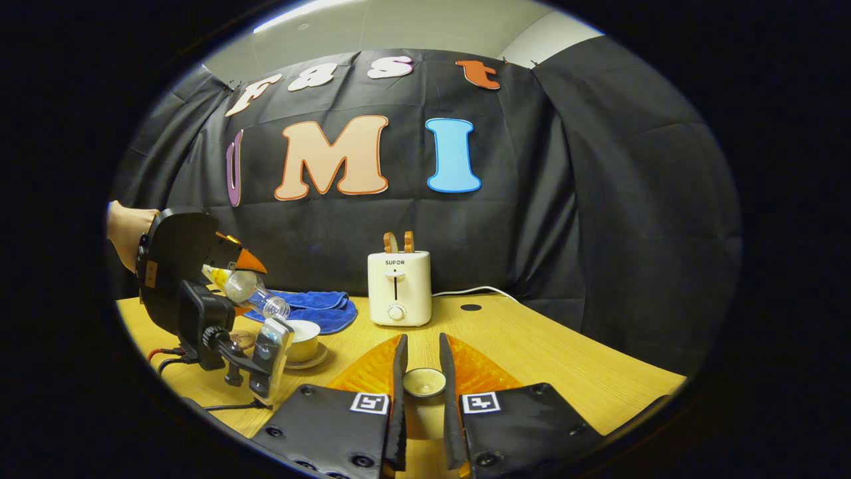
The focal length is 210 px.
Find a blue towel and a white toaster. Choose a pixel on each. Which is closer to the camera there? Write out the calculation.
Blue towel: at (326, 308), depth ~ 47.3 cm
White toaster: at (397, 270), depth ~ 42.0 cm
Depths: 42.0 < 47.3
Answer: white toaster
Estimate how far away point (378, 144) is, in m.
0.624
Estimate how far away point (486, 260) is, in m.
0.672
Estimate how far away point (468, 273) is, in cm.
67.8
